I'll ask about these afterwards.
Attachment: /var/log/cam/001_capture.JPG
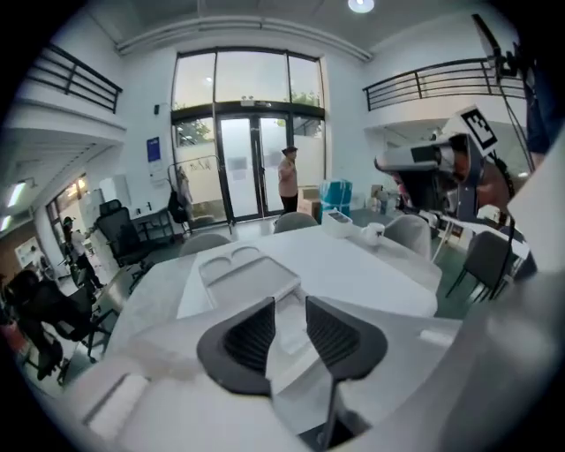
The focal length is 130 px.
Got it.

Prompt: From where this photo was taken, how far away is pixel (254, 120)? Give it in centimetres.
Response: 220 cm.

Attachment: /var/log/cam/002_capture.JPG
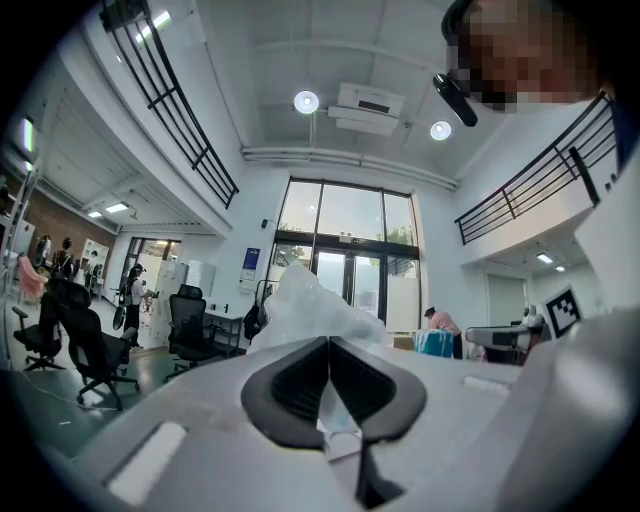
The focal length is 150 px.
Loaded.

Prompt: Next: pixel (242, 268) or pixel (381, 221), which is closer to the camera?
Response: I'd say pixel (242, 268).

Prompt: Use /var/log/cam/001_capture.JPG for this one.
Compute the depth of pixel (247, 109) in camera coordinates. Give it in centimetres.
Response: Close to 202 cm.

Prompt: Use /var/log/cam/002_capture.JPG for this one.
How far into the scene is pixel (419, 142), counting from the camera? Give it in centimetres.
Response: The depth is 304 cm.

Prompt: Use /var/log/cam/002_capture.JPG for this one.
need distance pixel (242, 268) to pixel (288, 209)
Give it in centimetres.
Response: Around 167 cm.

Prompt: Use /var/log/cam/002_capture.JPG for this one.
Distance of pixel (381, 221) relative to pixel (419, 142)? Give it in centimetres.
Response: Looks like 258 cm.

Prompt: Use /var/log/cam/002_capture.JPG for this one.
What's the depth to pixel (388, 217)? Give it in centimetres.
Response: Roughly 345 cm from the viewpoint.

